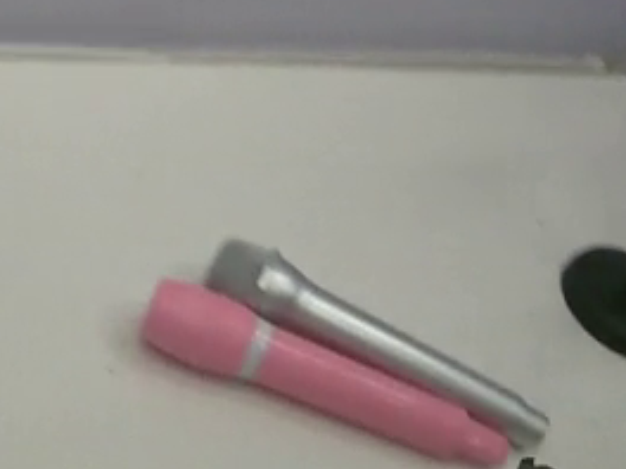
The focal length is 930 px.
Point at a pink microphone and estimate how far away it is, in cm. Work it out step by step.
Pixel: (197, 325)
Edge pixels: (151, 304), (494, 465)
Size in pixels = √((494 − 151)² + (465 − 304)²) = 379 px
Physical size ≈ 22.9 cm
Depth = focal length × physical size / size in pixels = 930 × 22.9 / 379 = 56.2 cm
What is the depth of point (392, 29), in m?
0.827
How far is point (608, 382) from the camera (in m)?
0.669
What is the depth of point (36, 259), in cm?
55.9
